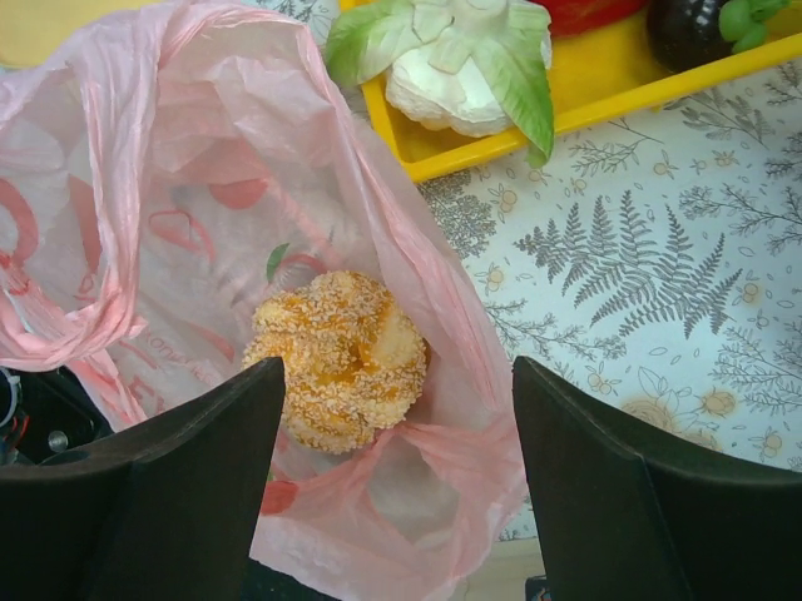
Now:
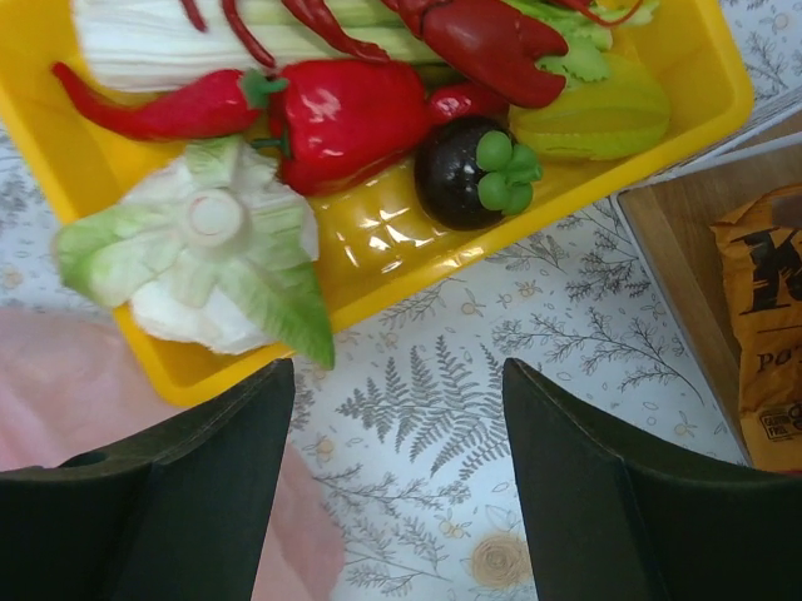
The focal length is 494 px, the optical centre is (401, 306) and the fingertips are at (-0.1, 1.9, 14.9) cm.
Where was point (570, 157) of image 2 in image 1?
out of view
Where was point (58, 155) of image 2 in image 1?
out of view
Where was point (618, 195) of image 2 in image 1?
out of view
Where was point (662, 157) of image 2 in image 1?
out of view
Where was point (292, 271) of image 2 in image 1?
[533, 63]
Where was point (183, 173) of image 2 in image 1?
out of view
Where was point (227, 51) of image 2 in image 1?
out of view
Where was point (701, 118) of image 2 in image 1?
out of view
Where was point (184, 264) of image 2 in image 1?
[446, 38]
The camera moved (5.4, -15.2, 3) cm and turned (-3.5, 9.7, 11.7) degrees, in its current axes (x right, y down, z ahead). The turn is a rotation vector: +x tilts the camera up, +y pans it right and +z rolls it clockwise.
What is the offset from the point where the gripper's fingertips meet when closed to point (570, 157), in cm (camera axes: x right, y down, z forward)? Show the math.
Match in image 1: out of view, so can't triangulate
Depth ≈ 28.8 cm
Right of the camera ≈ 10.0 cm
Down from the camera ≈ -8.8 cm
From the fingertips = (right, down, depth) − fingertips = (10.0, -8.8, 28.8) − (-0.1, 1.9, 14.9) = (10.1, -10.7, 13.9) cm
Between the fingers? no
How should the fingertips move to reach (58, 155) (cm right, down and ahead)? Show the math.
Match in image 1: out of view, so can't triangulate
Depth ≈ 27.5 cm
Right of the camera ≈ -19.4 cm
Down from the camera ≈ -8.5 cm
From the fingertips = (right, down, depth) − fingertips = (-19.4, -8.5, 27.5) − (-0.1, 1.9, 14.9) = (-19.3, -10.4, 12.6) cm
Between the fingers? no
